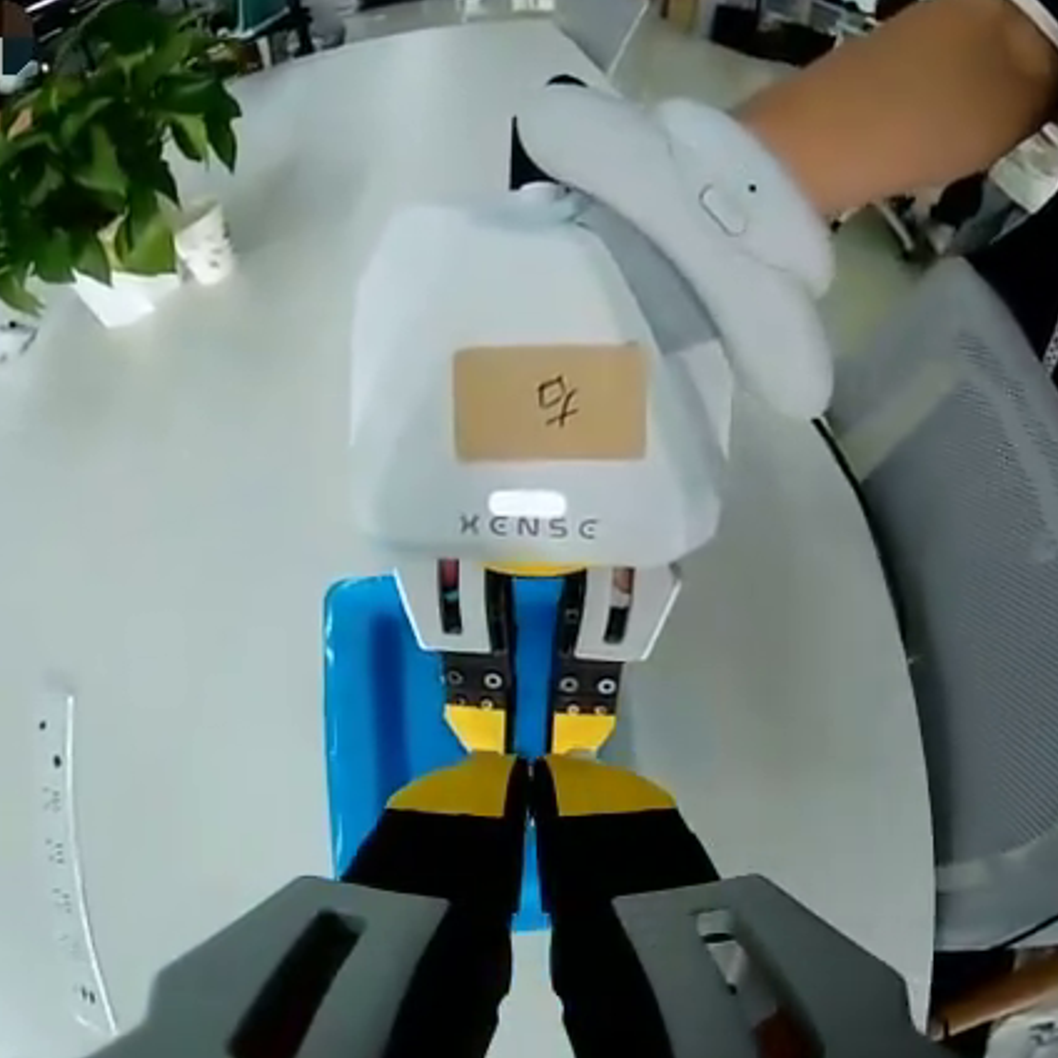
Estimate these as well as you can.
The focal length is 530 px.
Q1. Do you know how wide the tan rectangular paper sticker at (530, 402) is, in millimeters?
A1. 14 millimeters

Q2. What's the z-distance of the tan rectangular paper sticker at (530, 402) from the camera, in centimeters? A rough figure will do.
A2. 7 centimeters

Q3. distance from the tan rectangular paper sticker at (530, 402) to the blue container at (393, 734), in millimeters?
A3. 241 millimeters

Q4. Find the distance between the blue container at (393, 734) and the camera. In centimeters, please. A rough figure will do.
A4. 26 centimeters

